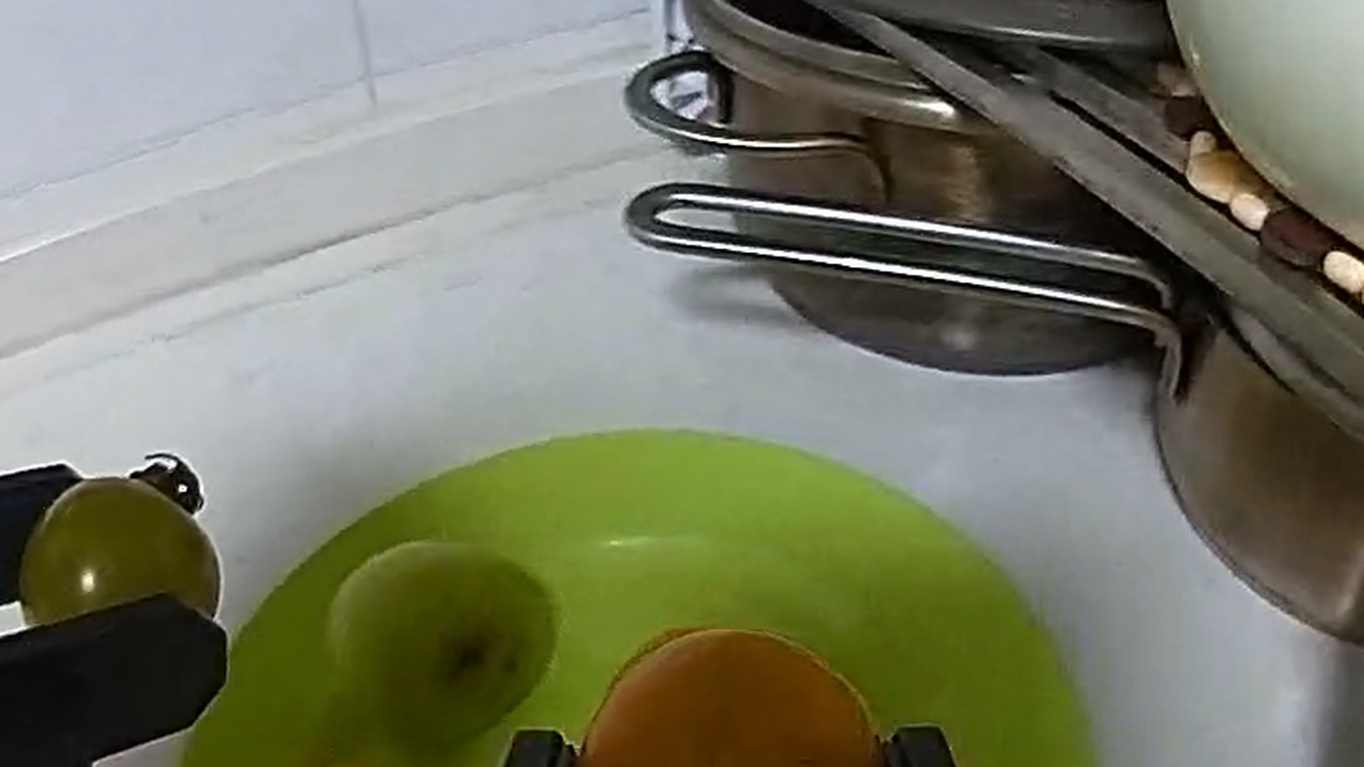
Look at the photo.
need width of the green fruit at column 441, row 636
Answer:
5.0 cm
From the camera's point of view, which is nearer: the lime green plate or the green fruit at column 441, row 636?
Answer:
the green fruit
